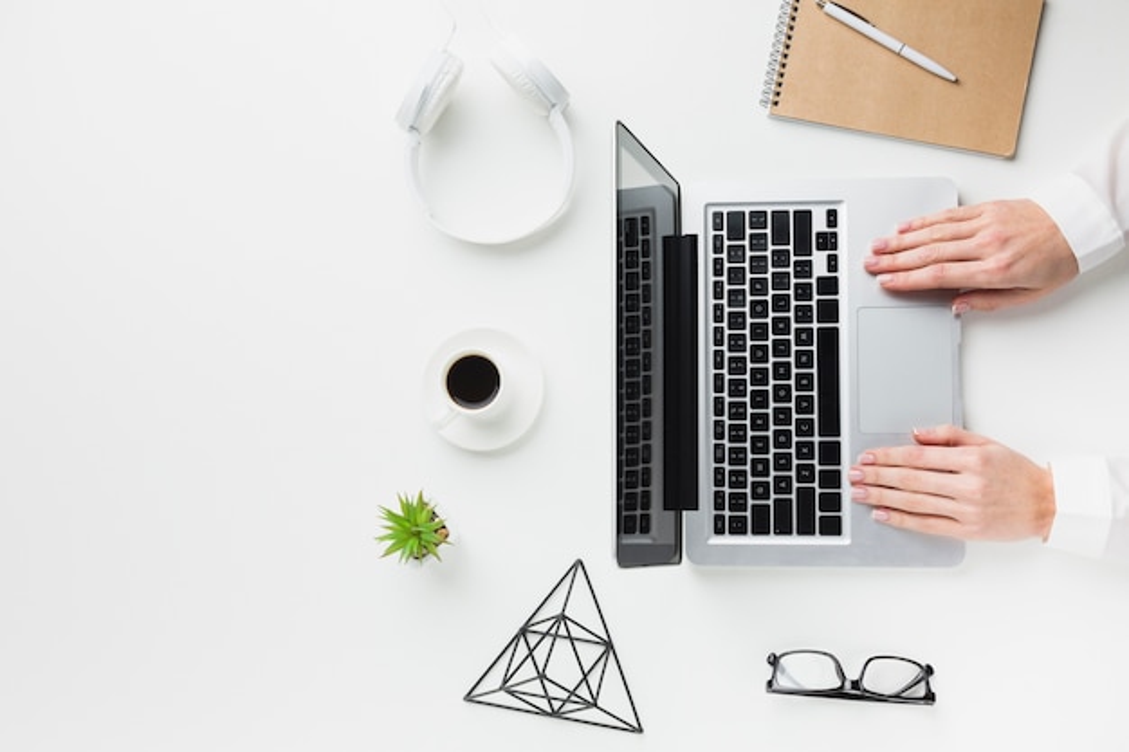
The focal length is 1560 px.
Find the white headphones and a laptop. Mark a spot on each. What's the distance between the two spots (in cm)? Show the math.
White headphones: pixel (523, 85), depth: about 133.7 cm
Laptop: pixel (765, 368), depth: about 132.2 cm
Difference in the image plane: about 31.8 cm
Depth difference = 133.7 - 132.2 = 1.5 cm
Total distance = sqrt(difference in the image plane^2 + depth difference^2) = sqrt(31.8^2 + 1.5^2) = 31.8 cm
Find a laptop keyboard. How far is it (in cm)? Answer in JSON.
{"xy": [776, 372], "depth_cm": 132.0}
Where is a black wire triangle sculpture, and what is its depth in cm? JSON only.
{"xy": [561, 662], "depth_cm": 136.3}
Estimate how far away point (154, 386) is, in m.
1.45
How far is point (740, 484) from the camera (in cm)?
132.0
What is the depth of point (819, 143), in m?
1.35
